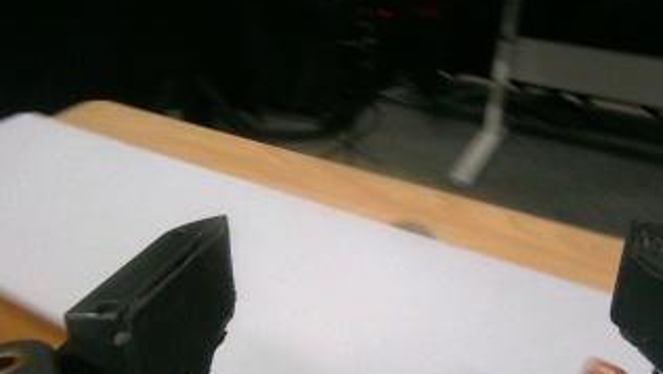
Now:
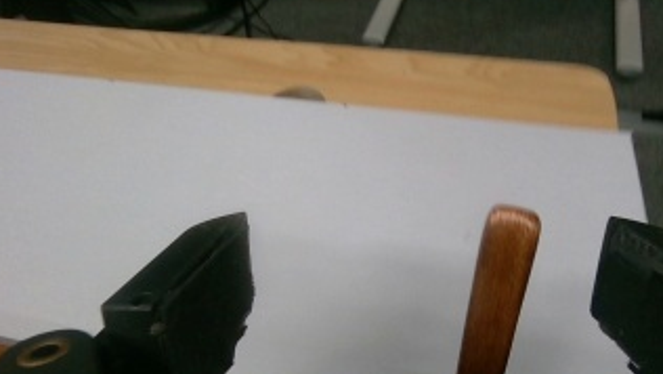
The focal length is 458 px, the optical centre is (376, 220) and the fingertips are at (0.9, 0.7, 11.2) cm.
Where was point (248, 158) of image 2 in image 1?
[366, 273]
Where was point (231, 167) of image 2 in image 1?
[352, 277]
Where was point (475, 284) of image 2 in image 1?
out of view
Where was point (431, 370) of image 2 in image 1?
out of view
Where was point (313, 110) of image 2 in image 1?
[424, 244]
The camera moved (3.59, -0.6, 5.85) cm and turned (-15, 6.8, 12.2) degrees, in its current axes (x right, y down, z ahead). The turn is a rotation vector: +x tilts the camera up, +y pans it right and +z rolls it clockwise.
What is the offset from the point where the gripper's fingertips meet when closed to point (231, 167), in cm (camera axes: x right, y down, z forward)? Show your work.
Same point in image 1: (352, 277)
Lens distortion: small
With the camera's turn undone = (352, 277) rotated by (15, -6.8, -12.2) degrees = (297, 167)
Disparity in x = 297 − 231 = 66 px
Pixels from centre = 297 − 376 = -79 px
Depth = (focal length × move right − pixels from centre × move ahead) / disparity = (458 × 3.59 − (-79) × 5.85) / 66 = (1644.22 − (-462.15)) / 66 = 2106.37 / 66 = 31.9 cm
Right of the camera = (x − centre x) × depth / focal length = (231 − 376) × 31.9 / 458 = -10.1 cm
Down from the camera = (y − centre y) × depth / focal length = (167 − 220) × 31.9 / 458 = -3.7 cm
Offset = (right, down, depth) − fingertips = (-10.1, -3.7, 31.9) − (0.9, 0.7, 11.2) = (-11.0, -4.4, 20.7) cm
Would closing now pinch that exact spot? no
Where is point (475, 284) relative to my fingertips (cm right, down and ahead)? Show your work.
Same point in image 1: out of view, so can't triangulate
Depth by eye ≈ 13.2 cm
Right of the camera = (x − centre x) × depth / focal length = (475 − 376) × 13.2 / 458 = 2.9 cm
Down from the camera = (y − centre y) × depth / focal length = (284 − 220) × 13.2 / 458 = 1.8 cm
Offset = (right, down, depth) − fingertips = (2.9, 1.8, 13.2) − (0.9, 0.7, 11.2) = (2.0, 1.1, 2.0) cm
Would closing now pinch that exact spot? maybe
